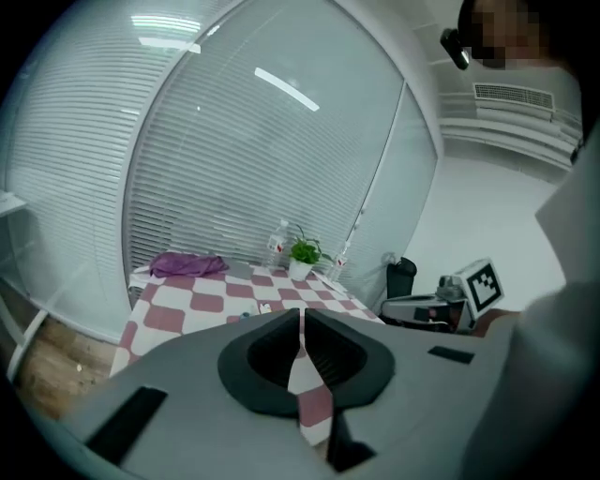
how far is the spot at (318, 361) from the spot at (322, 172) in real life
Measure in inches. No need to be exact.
They're about 28 inches apart.

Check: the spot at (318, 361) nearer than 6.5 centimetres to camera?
nope

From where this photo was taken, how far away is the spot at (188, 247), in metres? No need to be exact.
The depth is 0.48 metres.

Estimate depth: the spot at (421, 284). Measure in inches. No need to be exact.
Roughly 50 inches from the viewpoint.

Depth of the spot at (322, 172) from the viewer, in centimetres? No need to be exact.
It's about 64 centimetres away.

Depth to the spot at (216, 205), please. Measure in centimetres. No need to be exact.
Close to 49 centimetres.

